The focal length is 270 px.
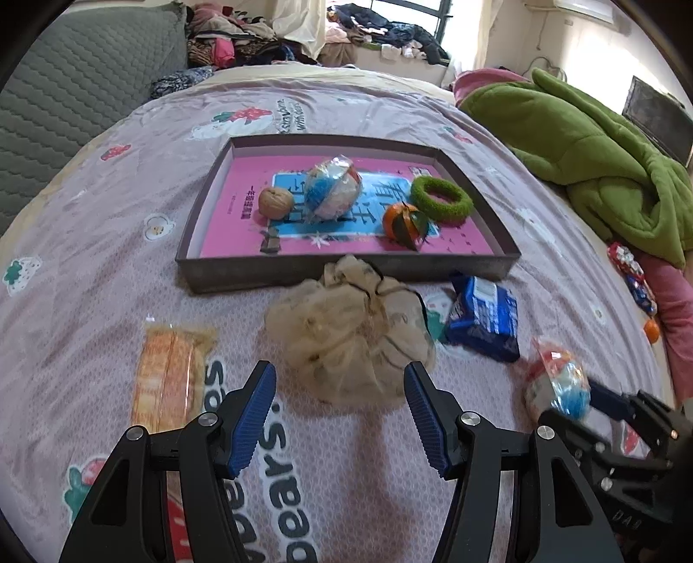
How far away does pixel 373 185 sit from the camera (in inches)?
11.45

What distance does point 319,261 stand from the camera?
0.182 meters

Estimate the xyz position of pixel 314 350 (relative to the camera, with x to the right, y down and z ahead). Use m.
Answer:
(-0.013, 0.026, 0.126)

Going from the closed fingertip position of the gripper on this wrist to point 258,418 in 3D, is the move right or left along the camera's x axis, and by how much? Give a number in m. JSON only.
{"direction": "left", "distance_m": 0.032}

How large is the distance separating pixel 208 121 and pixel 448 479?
567mm

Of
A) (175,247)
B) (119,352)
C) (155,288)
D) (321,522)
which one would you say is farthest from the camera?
(175,247)

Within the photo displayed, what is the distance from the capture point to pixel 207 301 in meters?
0.179

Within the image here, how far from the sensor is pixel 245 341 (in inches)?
6.45

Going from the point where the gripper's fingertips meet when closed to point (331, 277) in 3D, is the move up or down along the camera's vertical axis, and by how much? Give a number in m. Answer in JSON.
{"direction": "up", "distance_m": 0.046}

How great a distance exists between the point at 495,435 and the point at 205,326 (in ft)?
0.573

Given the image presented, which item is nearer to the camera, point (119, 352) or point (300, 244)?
point (119, 352)

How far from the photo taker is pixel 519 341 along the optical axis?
0.609ft

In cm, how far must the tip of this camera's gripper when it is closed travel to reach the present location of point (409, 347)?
4.0

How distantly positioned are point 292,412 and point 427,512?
0.097 metres

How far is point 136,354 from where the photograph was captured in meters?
0.138

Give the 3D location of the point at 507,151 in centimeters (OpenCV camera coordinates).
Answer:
(37.2, -32.7, 45.3)

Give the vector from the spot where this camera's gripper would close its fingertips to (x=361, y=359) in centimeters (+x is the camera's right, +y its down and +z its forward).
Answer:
(1.0, -0.4, 0.0)

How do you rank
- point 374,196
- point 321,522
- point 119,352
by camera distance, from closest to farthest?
point 321,522 → point 119,352 → point 374,196

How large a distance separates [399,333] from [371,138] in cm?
29.3

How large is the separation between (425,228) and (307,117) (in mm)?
357

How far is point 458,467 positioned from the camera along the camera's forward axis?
60 mm

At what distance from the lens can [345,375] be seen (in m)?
0.127

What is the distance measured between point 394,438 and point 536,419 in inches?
4.01

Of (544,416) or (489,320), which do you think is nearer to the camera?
(544,416)

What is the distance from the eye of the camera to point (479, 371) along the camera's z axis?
6.46 inches

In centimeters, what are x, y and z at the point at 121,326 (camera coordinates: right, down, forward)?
(-16.1, 2.1, 14.6)

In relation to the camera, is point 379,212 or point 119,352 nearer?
point 119,352
